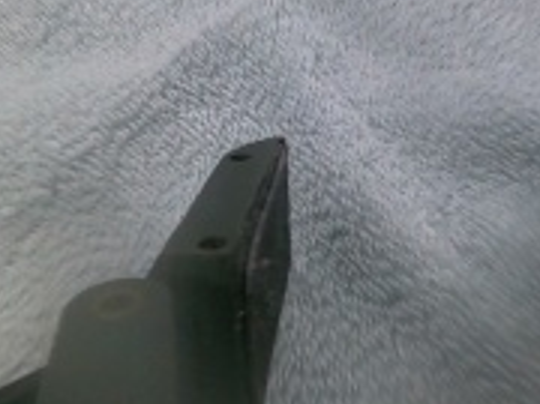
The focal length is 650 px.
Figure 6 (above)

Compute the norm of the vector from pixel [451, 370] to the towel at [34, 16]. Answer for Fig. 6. 13.7 centimeters
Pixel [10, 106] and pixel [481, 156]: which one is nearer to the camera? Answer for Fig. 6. Pixel [481, 156]
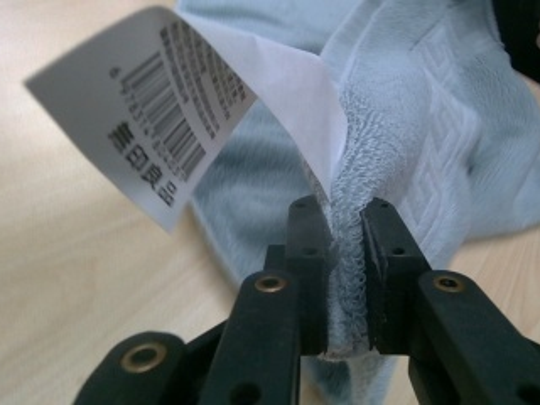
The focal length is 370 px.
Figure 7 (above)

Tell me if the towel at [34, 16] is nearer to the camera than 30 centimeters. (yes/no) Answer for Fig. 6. Yes
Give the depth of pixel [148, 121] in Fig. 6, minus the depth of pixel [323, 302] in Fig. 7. 5.9 centimeters
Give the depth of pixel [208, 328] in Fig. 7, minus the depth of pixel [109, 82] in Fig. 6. 2.6 centimeters
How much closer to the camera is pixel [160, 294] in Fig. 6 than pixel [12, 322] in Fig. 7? 8.8 centimeters
